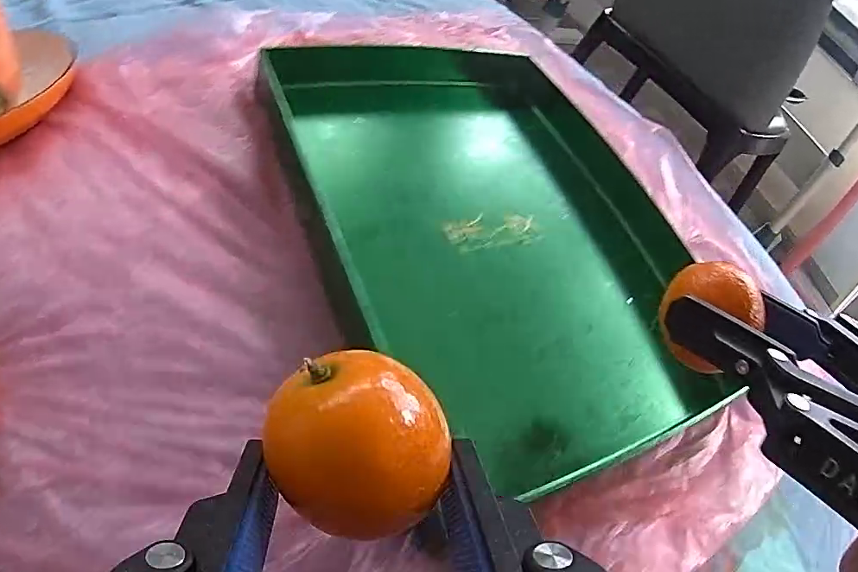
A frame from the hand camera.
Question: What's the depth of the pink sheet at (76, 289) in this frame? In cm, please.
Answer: 21.4 centimetres

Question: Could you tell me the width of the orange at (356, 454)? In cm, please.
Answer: 4.0 centimetres

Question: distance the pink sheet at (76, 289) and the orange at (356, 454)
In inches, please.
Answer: 6.9 inches

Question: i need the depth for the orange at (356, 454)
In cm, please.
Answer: 9.8 centimetres

